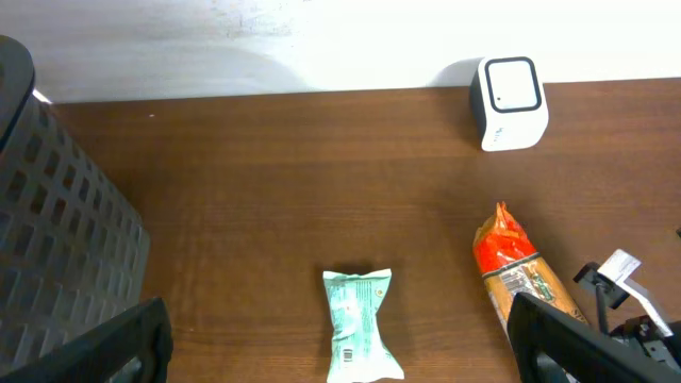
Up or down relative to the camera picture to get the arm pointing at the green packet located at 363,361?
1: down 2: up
1
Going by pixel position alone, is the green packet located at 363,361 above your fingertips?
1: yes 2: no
2
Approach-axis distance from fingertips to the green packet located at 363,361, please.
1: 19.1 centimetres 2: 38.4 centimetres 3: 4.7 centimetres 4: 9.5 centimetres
1
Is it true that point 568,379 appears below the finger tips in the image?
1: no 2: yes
2
